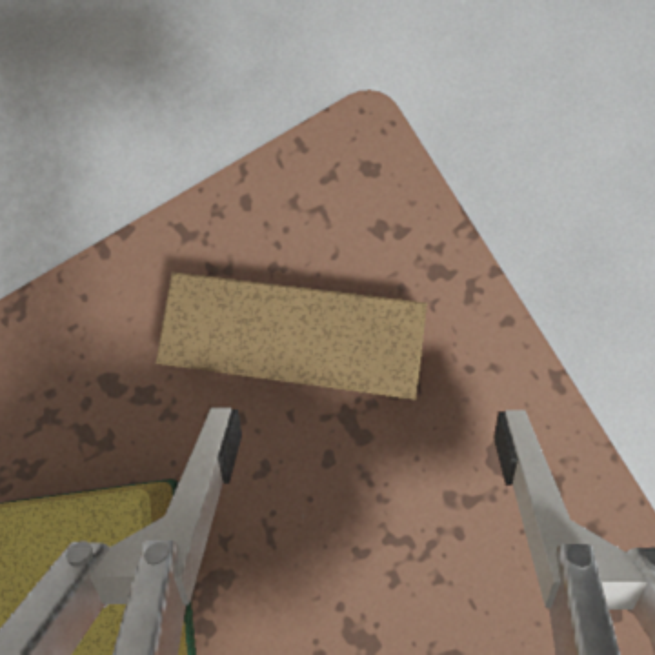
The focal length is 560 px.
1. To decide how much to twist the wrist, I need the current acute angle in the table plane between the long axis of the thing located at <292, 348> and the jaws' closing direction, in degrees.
7
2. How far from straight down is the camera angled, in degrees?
11
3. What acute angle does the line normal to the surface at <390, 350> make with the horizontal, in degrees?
90
